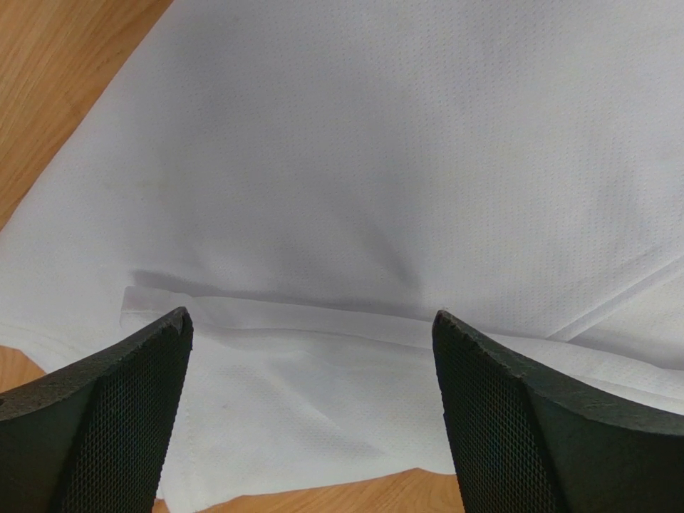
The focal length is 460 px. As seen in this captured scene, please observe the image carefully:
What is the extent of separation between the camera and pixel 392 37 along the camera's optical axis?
129mm

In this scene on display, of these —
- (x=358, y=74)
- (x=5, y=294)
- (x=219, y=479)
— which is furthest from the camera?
(x=219, y=479)

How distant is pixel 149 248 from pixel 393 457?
14.1 cm

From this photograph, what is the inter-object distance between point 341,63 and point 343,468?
0.178m

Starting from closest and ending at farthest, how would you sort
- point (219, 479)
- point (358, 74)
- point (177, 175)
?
point (358, 74) → point (177, 175) → point (219, 479)

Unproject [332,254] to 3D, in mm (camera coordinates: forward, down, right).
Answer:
(164, -1, -4)

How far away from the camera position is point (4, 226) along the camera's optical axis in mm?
171

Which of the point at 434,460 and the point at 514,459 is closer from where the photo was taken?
the point at 514,459

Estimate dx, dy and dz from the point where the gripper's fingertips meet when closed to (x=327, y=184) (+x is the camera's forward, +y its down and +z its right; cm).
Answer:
(0.3, -4.4, 0.5)

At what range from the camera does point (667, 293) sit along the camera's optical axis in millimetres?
159

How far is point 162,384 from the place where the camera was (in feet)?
0.377

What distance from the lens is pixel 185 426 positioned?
216 mm

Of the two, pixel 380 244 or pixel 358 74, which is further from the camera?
pixel 380 244

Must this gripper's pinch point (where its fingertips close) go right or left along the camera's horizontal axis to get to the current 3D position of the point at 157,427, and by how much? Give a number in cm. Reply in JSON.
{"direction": "left", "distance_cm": 3.6}

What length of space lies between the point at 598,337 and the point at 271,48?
14.8 centimetres

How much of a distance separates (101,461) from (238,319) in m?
0.101

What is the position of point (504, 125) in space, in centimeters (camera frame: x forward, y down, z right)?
(13.8, -3.8, 4.7)

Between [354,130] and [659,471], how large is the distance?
114 mm

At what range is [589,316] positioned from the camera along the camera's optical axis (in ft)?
0.546

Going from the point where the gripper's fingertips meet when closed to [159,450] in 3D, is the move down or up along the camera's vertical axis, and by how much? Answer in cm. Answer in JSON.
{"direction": "down", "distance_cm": 2.9}

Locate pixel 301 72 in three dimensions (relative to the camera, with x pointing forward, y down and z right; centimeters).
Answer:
(13.6, -5.4, -1.2)

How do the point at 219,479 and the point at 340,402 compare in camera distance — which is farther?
the point at 219,479

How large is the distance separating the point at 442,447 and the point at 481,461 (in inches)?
4.23

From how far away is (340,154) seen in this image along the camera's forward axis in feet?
0.480

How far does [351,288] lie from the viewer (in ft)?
0.558

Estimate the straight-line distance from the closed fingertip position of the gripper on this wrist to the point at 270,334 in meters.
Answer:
0.041

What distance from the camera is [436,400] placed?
192mm
